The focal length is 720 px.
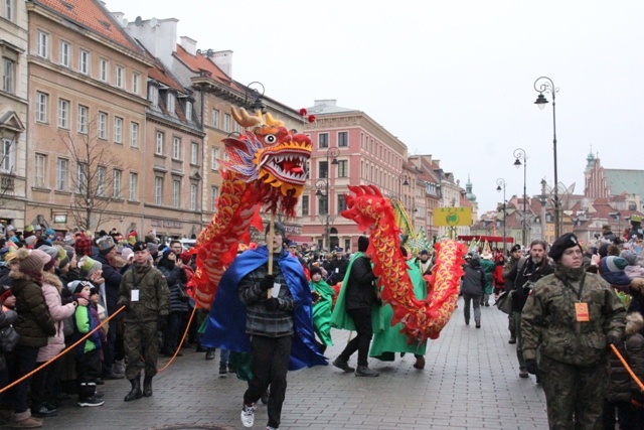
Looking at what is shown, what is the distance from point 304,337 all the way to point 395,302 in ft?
10.0

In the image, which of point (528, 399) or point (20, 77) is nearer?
point (528, 399)

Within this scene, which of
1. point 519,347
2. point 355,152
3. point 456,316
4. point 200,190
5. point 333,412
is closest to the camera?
point 333,412

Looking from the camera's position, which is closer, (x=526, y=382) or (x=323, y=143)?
(x=526, y=382)

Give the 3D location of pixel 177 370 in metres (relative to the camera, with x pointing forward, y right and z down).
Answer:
(11.05, -2.21, 2.37)

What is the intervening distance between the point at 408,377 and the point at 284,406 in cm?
264

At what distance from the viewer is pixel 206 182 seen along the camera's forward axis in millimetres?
46312

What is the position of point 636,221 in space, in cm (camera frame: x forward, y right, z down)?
(2117, 921, 18)

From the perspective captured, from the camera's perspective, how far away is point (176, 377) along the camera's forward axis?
10.4m

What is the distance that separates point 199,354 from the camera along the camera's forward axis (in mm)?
12812

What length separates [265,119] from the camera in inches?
309

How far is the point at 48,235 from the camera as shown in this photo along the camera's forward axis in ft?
50.1

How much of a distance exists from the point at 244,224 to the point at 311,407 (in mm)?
2323

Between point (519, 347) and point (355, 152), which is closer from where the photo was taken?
point (519, 347)

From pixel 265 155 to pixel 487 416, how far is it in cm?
372

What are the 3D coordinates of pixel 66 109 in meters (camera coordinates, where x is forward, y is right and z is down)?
(33.28, -11.75, -4.87)

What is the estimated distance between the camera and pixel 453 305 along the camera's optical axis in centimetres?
1122

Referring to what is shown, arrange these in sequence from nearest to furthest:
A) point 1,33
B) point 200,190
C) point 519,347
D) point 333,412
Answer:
1. point 333,412
2. point 519,347
3. point 1,33
4. point 200,190

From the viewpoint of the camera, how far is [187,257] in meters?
13.8

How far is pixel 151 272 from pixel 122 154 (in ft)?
97.1

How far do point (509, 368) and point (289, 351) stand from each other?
538 cm

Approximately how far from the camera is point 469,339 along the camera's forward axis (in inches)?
595

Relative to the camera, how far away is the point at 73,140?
110 feet
